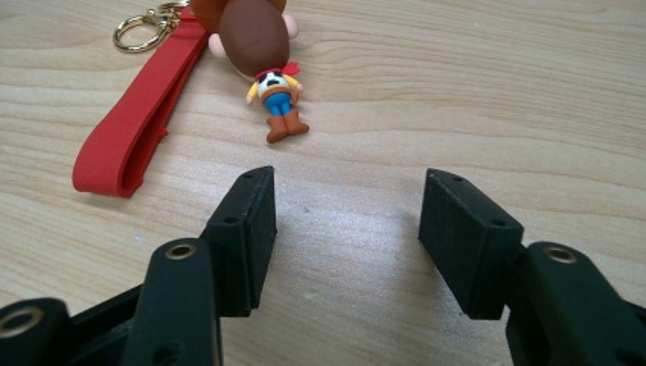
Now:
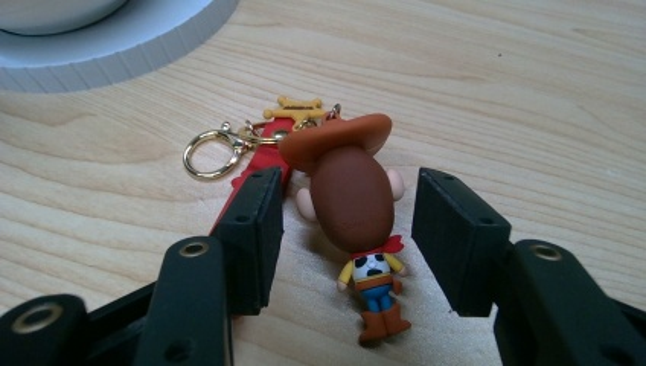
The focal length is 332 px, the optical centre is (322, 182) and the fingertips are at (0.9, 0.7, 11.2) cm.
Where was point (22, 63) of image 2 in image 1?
out of view
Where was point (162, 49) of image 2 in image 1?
out of view
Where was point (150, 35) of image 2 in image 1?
out of view
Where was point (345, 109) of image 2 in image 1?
out of view
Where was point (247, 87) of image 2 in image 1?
out of view
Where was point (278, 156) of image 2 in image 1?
[196, 26]
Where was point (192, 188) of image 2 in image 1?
[123, 60]
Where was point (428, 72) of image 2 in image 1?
out of view
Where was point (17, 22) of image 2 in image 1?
out of view
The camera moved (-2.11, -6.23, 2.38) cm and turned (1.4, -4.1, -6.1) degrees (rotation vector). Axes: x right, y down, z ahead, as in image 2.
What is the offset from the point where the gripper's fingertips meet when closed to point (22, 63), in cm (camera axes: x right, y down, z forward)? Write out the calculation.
Same point in image 1: out of view, so can't triangulate
Depth ≈ 15.0 cm
Right of the camera = (x - centre x) * depth / focal length = (22 - 322) * 15.0 / 332 = -13.6 cm
Down from the camera = (y - centre y) * depth / focal length = (63 - 182) * 15.0 / 332 = -5.4 cm
Offset = (right, down, depth) - fingertips = (-13.6, -5.4, 15.0) - (0.9, 0.7, 11.2) = (-14.5, -6.1, 3.8) cm
Between the fingers? no
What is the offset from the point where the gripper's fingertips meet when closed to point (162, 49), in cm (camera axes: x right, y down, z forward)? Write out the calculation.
Same point in image 1: out of view, so can't triangulate
Depth ≈ 16.4 cm
Right of the camera = (x - centre x) * depth / focal length = (162 - 322) * 16.4 / 332 = -7.9 cm
Down from the camera = (y - centre y) * depth / focal length = (49 - 182) * 16.4 / 332 = -6.6 cm
Offset = (right, down, depth) - fingertips = (-7.9, -6.6, 16.4) - (0.9, 0.7, 11.2) = (-8.8, -7.3, 5.2) cm
Between the fingers? no
